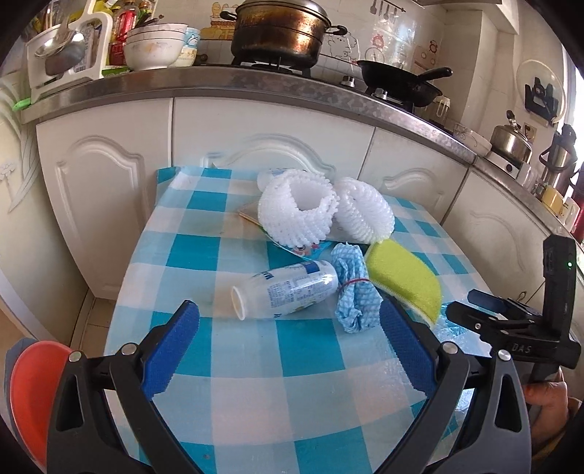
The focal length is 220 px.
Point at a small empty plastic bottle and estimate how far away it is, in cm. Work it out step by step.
Position in the image: (287, 288)
Edges: (278, 268), (291, 313)
Size in pixels = √((291 - 278)² + (313 - 268)²) = 47 px
True size ≈ 4.0 cm
Distance = focal length · true size / size in pixels = 220 · 4.0 / 47 = 18.7 cm
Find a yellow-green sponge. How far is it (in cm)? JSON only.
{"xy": [405, 280], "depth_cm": 24.1}
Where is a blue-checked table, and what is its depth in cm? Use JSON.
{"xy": [255, 393], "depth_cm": 13.7}
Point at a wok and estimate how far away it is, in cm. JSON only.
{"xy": [397, 82], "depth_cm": 49.9}
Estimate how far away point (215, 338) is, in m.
0.166
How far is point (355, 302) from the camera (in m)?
0.200
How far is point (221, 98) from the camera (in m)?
0.329
